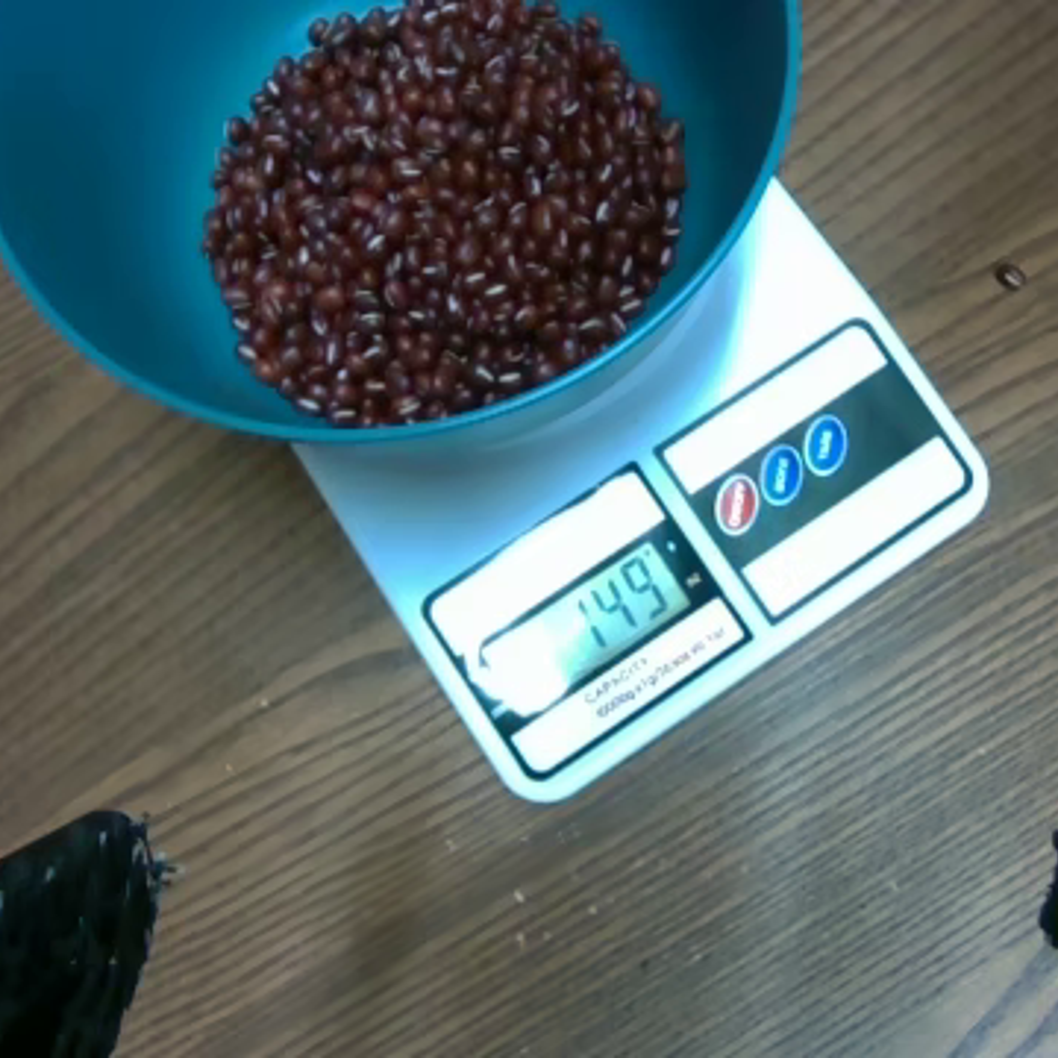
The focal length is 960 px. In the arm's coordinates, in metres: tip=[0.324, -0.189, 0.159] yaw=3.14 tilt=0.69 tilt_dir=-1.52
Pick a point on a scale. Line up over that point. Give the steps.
Scale: pixel (609, 556)
Spot straight below the gripper: (637, 799)
Error right in the image ≈ -0.007 m
Error up in the image ≈ 0.062 m
Image right, in the arm's axes = (cos(yaw), sin(yaw)) = (cos(3.14), sin(3.14)) = (-1.000, 0.002)
Image up, in the arm's axes = (-sin(yaw), cos(yaw)) = (-0.002, -1.000)
Move = error right × image right + error up × image up = -0.007 × (-1.000, 0.002) + 0.062 × (-0.002, -1.000) = (0.007, -0.062) m
New position = tip + move = (0.324, -0.189) + (0.007, -0.062) = (0.331, -0.251) m
Distance to move = √(0.007² + (-0.062)²) = 0.062 m
Lined up to begin with (within 0.02 m)? 0.062 ≥ 0.02, so no
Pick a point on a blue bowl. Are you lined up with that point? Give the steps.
Blue bowl: pixel (107, 83)
Spot straight below the gripper: (637, 799)
Error right in the image ≈ -0.121 m
Error up in the image ≈ 0.160 m
Image right, in the arm's axes = (cos(yaw), sin(yaw)) = (cos(3.14), sin(3.14)) = (-1.000, 0.002)
Image up, in the arm's axes = (-sin(yaw), cos(yaw)) = (-0.002, -1.000)
Move = error right × image right + error up × image up = -0.121 × (-1.000, 0.002) + 0.160 × (-0.002, -1.000) = (0.121, -0.160) m
New position = tip + move = (0.324, -0.189) + (0.121, -0.160) = (0.445, -0.349) m
Distance to move = √(0.121² + (-0.160)²) = 0.201 m
Lined up (within 0.02 m)? 0.201 ≥ 0.02, so no
